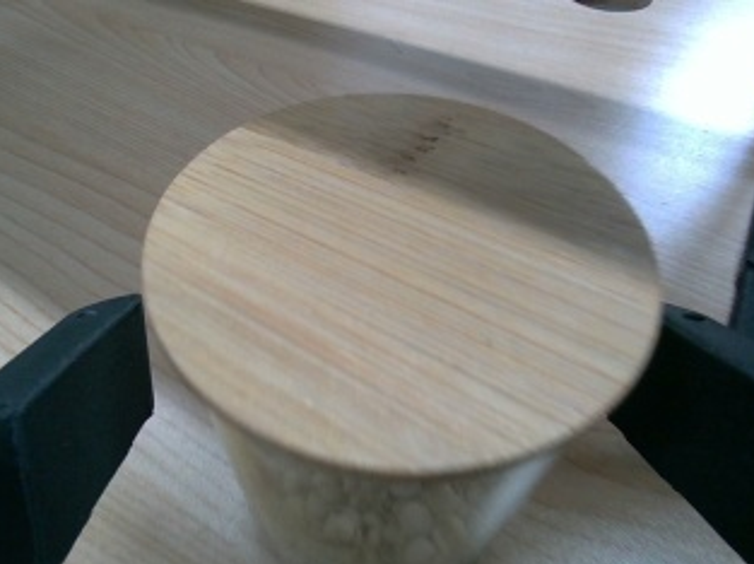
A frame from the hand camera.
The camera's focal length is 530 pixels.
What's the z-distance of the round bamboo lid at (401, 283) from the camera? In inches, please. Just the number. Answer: 2.6
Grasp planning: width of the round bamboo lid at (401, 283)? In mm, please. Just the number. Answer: 64
